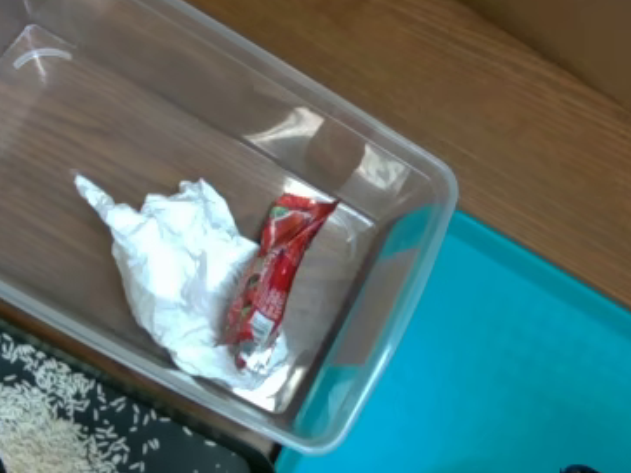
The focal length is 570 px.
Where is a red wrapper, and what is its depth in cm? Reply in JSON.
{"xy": [299, 214], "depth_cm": 39.2}
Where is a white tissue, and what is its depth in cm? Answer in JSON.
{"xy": [183, 253], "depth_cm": 34.6}
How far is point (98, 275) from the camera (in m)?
0.375
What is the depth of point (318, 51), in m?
0.437
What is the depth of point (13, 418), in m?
0.349
